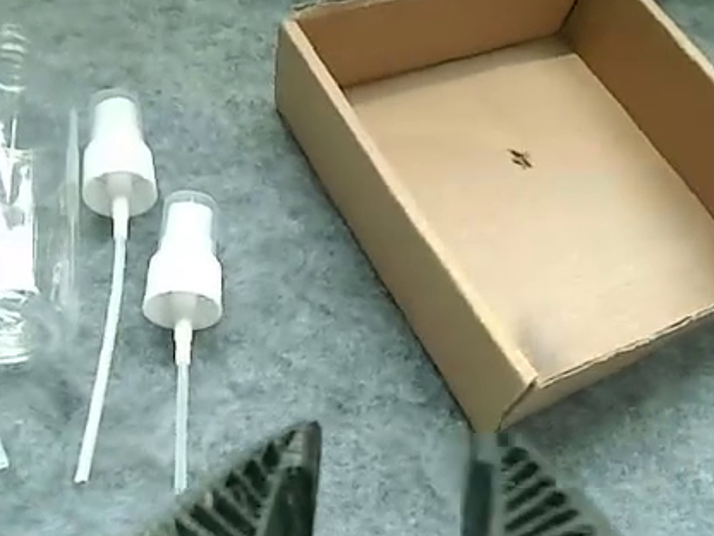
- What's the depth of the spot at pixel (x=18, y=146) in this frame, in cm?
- Around 26.8 centimetres.
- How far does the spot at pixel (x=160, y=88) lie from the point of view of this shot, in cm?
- 29.5 centimetres, roughly.
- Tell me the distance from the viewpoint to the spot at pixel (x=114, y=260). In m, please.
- 0.251 metres, roughly.
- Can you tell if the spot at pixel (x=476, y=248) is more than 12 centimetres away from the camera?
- Yes.
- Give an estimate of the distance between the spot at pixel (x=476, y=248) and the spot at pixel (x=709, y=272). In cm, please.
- Somewhere around 9.3 centimetres.
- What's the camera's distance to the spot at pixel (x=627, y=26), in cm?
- It's about 32.4 centimetres away.
